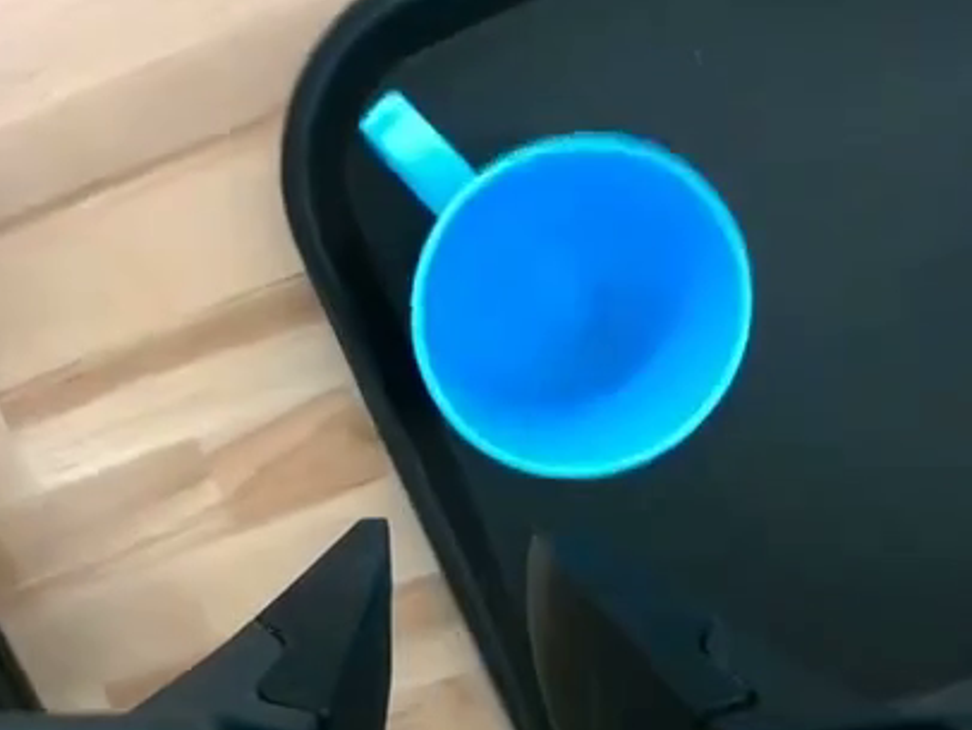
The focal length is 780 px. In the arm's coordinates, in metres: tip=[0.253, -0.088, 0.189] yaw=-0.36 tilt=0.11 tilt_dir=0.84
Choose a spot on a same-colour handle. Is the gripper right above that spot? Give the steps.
Same-colour handle: at (408, 149)
Spot straight below the gripper: (399, 353)
Offset right in the image ≈ -0.002 m
Offset up in the image ≈ 0.064 m
Image right, in the arm's axes = (cos(yaw), sin(yaw)) = (cos(-0.36), sin(-0.36)) = (0.936, -0.352)
Image up, in the arm's axes = (-sin(yaw), cos(yaw)) = (0.352, 0.936)
Move = offset right × image right + offset up × image up = -0.002 × (0.936, -0.352) + 0.064 × (0.352, 0.936) = (0.021, 0.061) m
Target = tip + move = (0.253, -0.088) + (0.021, 0.061) = (0.274, -0.027) m
Distance to move = √(0.021² + 0.061²) = 0.065 m
Lined up (within 0.02 m)? 0.065 ≥ 0.02, so no
